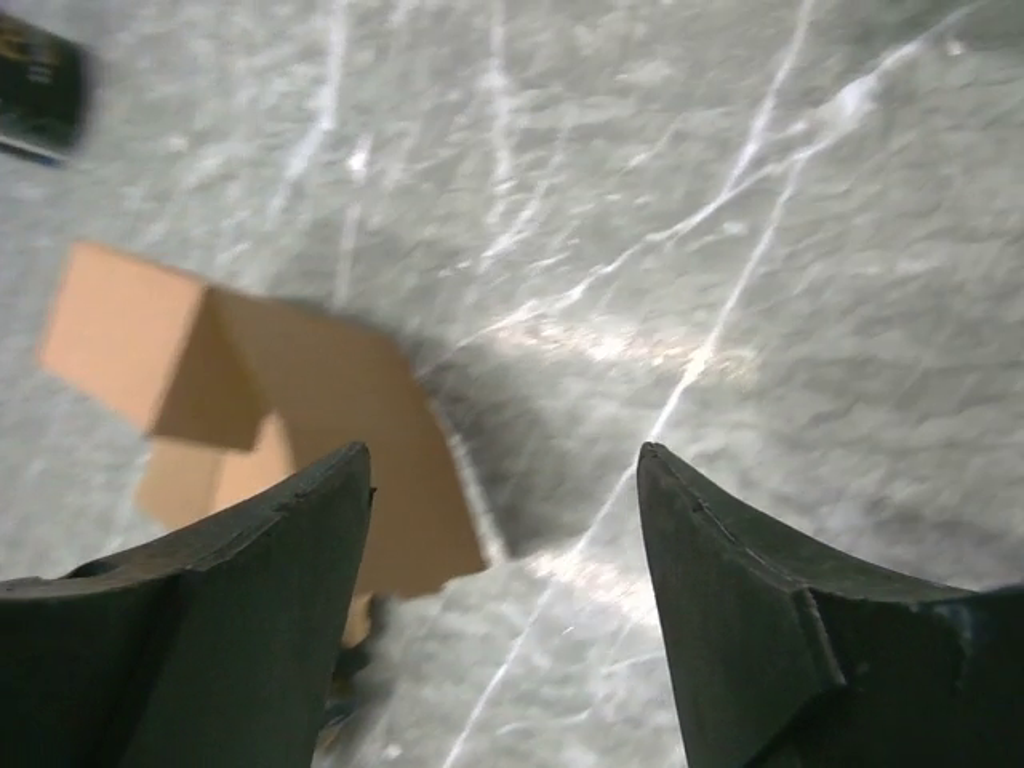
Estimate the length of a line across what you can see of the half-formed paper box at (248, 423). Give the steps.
Physical size ~ 19.8 cm
Opposite edges: (40, 354), (461, 494)
Size in the image = sqrt((461 - 40)**2 + (494 - 354)**2) = 444 px
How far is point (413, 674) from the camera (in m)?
0.290
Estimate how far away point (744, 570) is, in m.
0.075
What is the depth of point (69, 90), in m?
0.474
